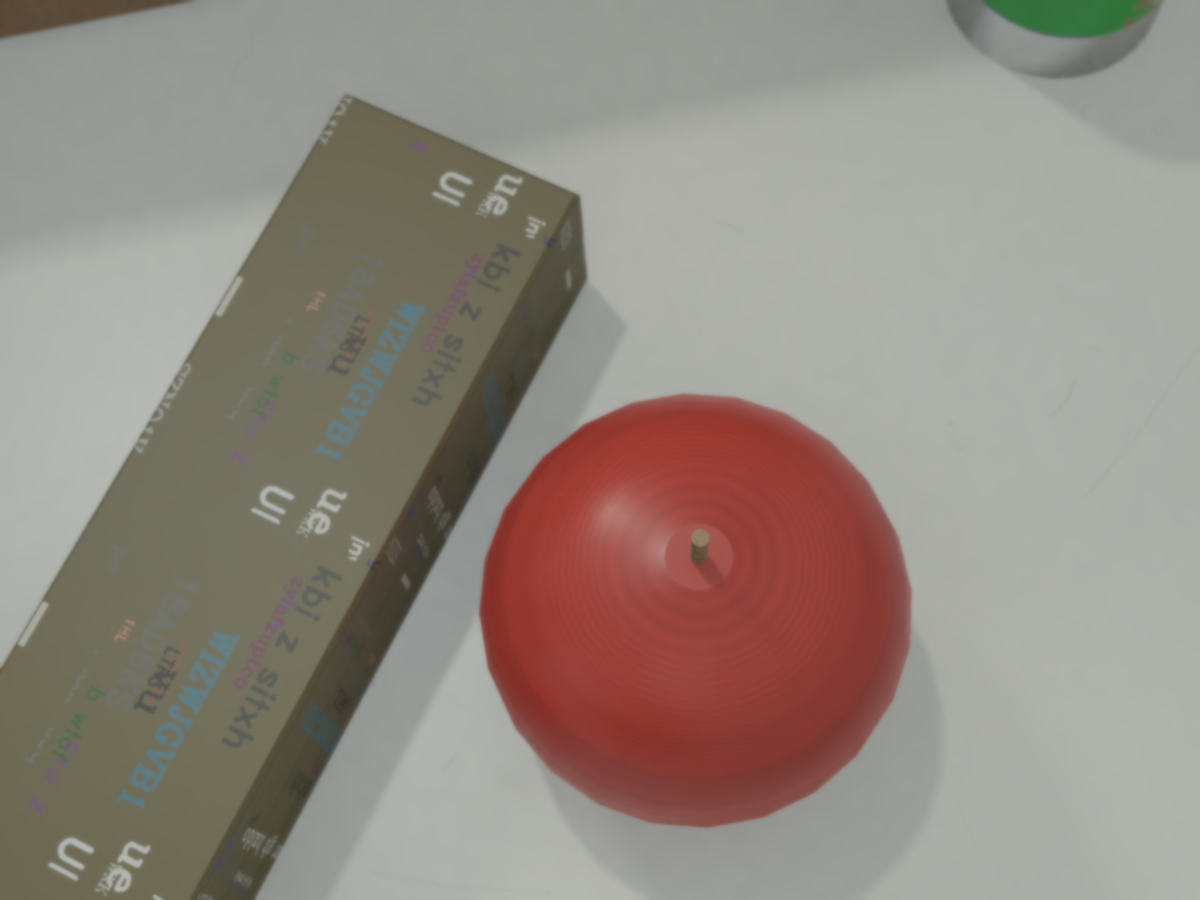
**Who is nearer to the camera, the spot at pixel (x=45, y=18) or the spot at pixel (x=728, y=486)?
A: the spot at pixel (x=45, y=18) B: the spot at pixel (x=728, y=486)**
B

**Of the spot at pixel (x=399, y=280) and the spot at pixel (x=713, y=72), which has the smaller depth?
A: the spot at pixel (x=399, y=280) B: the spot at pixel (x=713, y=72)**
A

**What's the distance from my viewpoint to the spot at pixel (x=209, y=604)?
A: 27.3in B: 11.5in C: 17.7in**
B

**What's the spatial distance between the spot at pixel (x=728, y=486) and the spot at pixel (x=941, y=718)?
A: 3.0in B: 8.2in C: 1.8in D: 5.0in**
A

**Estimate depth: the spot at pixel (x=941, y=718).
A: 55.2in B: 26.3in C: 12.5in D: 6.0in**
C

**Find the depth of the spot at pixel (x=387, y=832).
A: 23.1in B: 12.4in C: 6.7in**
B

